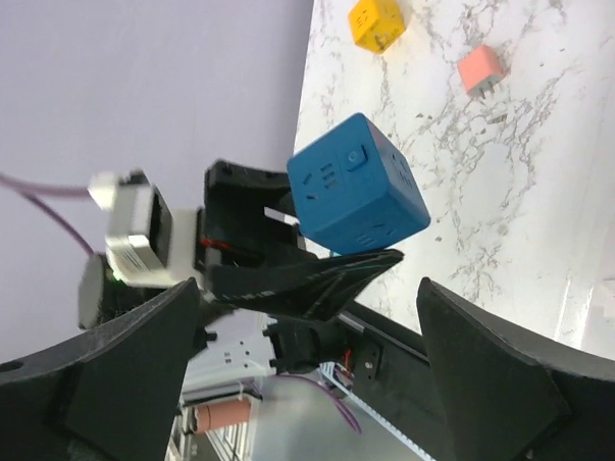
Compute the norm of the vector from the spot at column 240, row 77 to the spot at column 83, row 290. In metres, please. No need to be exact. Approximately 0.65 m.
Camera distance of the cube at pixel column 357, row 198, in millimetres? Roughly 212 mm.
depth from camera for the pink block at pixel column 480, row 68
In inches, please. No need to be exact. The depth is 19 in.
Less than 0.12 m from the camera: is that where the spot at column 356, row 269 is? No
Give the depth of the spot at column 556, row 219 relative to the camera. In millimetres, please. It's about 418 mm away.
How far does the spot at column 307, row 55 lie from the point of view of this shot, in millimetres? The spot at column 307, row 55 sits about 850 mm away.
